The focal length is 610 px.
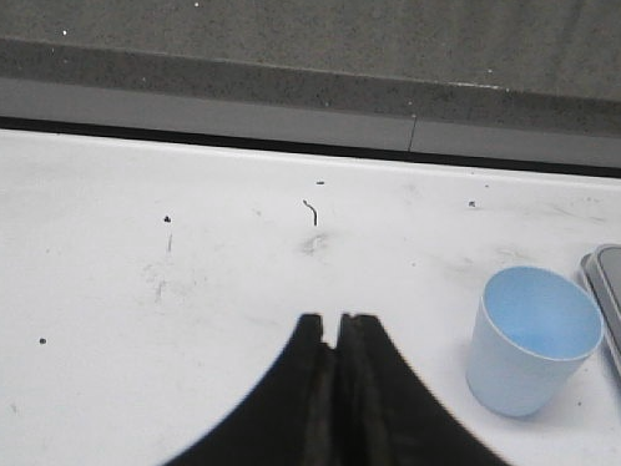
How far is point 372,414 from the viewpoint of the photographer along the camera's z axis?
0.083 metres

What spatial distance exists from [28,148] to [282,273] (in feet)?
0.923

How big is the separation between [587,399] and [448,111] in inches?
11.28

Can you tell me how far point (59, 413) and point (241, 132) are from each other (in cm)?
31.6

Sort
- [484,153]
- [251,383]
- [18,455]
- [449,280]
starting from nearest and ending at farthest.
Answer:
1. [18,455]
2. [251,383]
3. [449,280]
4. [484,153]

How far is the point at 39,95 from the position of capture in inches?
23.31

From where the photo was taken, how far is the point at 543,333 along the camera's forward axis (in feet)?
1.402

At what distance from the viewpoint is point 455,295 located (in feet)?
1.622

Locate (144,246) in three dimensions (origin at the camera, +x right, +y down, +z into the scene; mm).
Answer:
(-135, 10, 509)

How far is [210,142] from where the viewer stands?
0.621 m

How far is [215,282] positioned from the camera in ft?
1.597

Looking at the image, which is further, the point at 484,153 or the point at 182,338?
the point at 484,153

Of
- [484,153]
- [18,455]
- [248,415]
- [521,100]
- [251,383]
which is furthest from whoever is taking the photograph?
[484,153]

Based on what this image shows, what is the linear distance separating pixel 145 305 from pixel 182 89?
0.220 meters

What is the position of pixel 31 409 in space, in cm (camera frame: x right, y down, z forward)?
(-17.4, 11.0, 39.9)

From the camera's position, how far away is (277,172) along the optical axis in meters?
0.594

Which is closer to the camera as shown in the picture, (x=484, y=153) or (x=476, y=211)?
(x=476, y=211)

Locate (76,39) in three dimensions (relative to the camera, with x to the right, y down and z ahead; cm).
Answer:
(-20.8, -17.3, 55.9)

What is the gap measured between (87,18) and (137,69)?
80 mm

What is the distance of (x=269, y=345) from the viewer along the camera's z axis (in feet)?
1.462

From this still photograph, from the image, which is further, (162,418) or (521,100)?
(521,100)

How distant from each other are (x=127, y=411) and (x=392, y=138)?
35.6 centimetres

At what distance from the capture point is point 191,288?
0.480m
